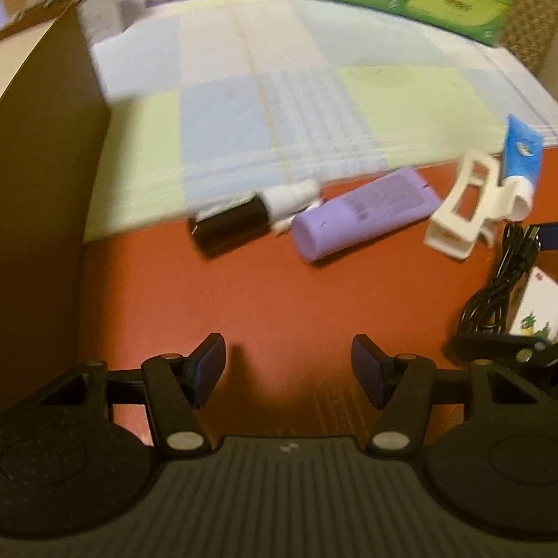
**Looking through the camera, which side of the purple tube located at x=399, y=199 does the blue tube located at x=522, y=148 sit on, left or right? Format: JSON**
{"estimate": "right"}

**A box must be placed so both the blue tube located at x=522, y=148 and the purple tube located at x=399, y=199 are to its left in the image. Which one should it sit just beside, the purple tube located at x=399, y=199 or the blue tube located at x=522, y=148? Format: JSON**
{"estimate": "the blue tube"}

